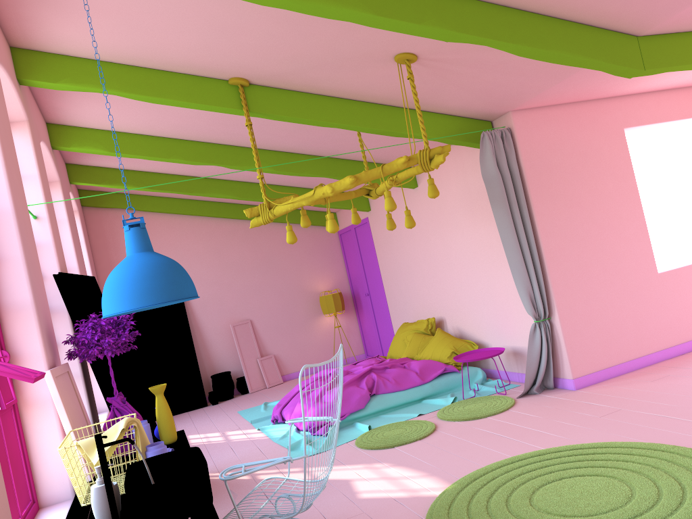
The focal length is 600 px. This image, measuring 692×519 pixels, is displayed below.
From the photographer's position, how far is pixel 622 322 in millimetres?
6372

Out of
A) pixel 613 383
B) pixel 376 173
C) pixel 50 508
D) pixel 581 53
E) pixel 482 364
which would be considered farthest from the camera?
pixel 482 364

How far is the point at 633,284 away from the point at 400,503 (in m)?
3.83

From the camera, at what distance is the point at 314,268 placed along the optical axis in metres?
11.6

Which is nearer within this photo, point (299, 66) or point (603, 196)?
point (299, 66)

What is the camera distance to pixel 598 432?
472cm

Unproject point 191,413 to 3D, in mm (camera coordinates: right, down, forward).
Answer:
(-2576, 2449, 9996)

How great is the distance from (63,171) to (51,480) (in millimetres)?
5540

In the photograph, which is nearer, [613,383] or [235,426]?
[613,383]

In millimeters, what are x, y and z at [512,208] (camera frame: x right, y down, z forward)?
(1711, -595, 6157)

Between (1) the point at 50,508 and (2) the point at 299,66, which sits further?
(2) the point at 299,66

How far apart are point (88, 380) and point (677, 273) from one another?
625 centimetres

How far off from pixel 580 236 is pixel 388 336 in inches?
190

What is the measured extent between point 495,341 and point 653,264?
6.45ft

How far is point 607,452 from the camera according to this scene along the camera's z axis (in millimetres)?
4135

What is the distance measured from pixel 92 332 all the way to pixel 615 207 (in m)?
5.37

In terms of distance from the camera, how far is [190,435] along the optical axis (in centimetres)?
816

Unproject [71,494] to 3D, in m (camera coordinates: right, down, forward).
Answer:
(-1.61, 1.34, 3.52)

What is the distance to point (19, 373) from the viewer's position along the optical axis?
2.95m

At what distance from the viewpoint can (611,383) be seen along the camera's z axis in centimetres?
605

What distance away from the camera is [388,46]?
15.9ft

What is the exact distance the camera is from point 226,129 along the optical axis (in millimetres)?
6963

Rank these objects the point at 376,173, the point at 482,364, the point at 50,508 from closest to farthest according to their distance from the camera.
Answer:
the point at 50,508, the point at 376,173, the point at 482,364
